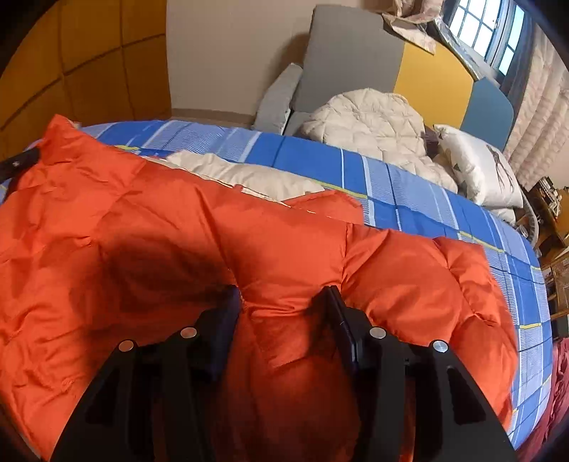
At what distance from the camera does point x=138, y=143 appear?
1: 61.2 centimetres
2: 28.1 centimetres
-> 2: 28.1 centimetres
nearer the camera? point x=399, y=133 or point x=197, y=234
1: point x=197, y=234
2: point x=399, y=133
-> 1: point x=197, y=234
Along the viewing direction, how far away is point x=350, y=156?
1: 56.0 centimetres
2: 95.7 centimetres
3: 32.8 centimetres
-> 3: 32.8 centimetres
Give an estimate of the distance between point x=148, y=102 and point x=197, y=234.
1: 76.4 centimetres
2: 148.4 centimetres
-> 2: 148.4 centimetres
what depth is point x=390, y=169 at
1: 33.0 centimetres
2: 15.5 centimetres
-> 1: 33.0 centimetres
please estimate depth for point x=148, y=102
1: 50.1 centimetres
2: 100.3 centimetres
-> 2: 100.3 centimetres
